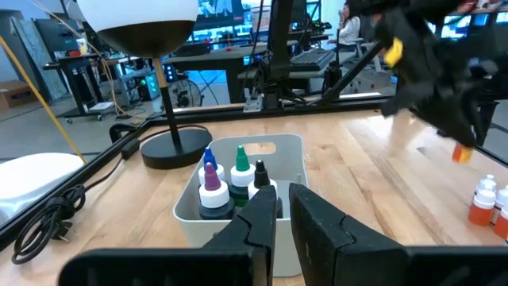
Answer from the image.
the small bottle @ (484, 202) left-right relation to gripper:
right
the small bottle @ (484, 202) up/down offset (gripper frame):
down: 10.4 cm
